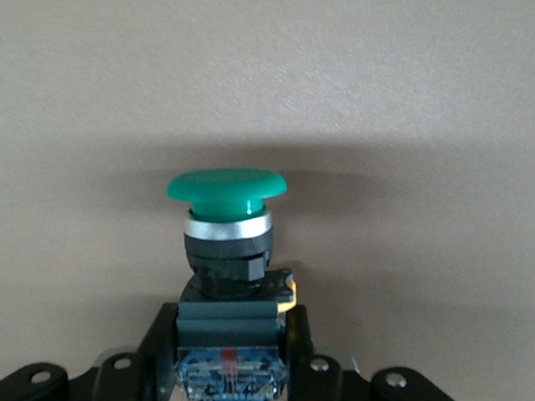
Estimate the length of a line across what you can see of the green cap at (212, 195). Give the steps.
Actual span ≈ 3.5 cm
Edge pixels: (168, 195), (275, 195)
Span in the image = 275 − 168 = 107 px
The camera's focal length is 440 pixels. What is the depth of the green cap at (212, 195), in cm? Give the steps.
Depth = focal length × actual span ÷ span in the image = 440 × 3.5 ÷ 107 = 14.4 cm
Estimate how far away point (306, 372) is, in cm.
11.3
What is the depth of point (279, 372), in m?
0.139
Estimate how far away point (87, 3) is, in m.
0.174
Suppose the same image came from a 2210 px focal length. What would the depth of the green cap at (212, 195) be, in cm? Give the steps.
Depth = focal length × actual span ÷ span in the image = 2210 × 3.5 ÷ 107 = 72.3 cm
